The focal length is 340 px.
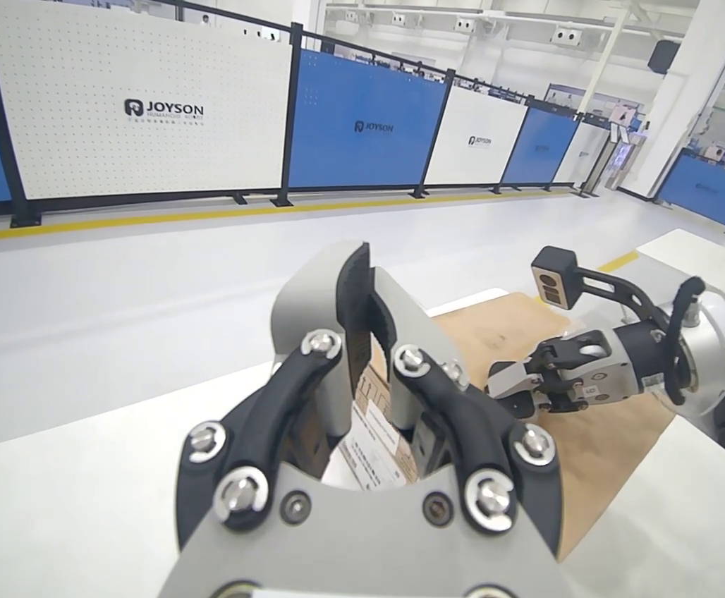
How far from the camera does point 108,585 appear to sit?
290 millimetres

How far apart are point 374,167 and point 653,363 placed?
2.85 meters

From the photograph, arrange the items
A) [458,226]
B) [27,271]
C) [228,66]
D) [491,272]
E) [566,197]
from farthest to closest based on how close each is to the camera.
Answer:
[566,197] > [458,226] > [491,272] > [228,66] > [27,271]

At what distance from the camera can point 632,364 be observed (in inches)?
10.24

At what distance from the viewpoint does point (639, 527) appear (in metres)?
0.42

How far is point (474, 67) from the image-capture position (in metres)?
5.81

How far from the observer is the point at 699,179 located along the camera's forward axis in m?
4.54

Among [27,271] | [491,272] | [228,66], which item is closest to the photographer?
[27,271]

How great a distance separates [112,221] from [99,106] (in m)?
0.61

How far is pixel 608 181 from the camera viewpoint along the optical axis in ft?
16.62

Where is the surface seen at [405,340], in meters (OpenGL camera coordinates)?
(0.013, -0.012, -0.099)

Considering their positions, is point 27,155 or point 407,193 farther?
point 407,193

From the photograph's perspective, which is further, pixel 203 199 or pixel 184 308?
pixel 203 199

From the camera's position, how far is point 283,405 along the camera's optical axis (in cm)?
7.9

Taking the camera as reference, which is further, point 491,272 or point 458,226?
point 458,226

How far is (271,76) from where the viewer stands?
1.96 meters

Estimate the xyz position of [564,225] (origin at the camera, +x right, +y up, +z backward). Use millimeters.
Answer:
(2144, 779, -3459)

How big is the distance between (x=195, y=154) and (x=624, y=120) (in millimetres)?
5990

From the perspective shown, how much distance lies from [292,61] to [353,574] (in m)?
2.50

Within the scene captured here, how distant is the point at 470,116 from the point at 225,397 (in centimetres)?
350.0

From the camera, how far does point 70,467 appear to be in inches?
13.85

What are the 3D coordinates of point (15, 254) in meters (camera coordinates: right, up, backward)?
(-1.616, 0.199, -1.484)

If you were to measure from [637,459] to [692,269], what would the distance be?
4.600ft
